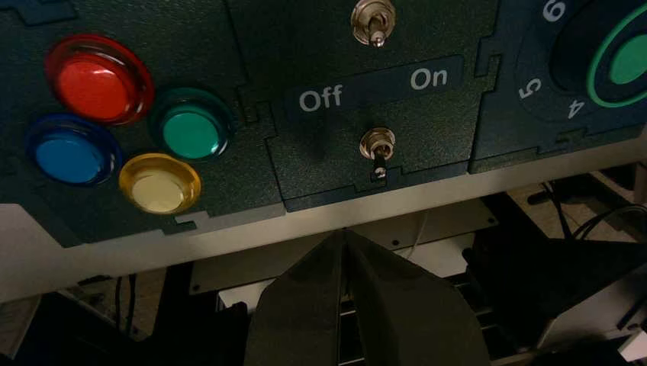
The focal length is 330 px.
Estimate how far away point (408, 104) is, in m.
0.147
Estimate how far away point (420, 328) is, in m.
0.070
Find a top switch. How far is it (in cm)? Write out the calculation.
Location: (374, 21)
Edge pixels: (351, 24), (395, 24)
Span in pixels = 395 − 351 = 44 px
Physical span ≈ 1.7 cm
Distance = focal length × physical span ÷ span in pixels = 330 × 1.7 ÷ 44 = 12.8 cm
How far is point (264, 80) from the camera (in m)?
0.128
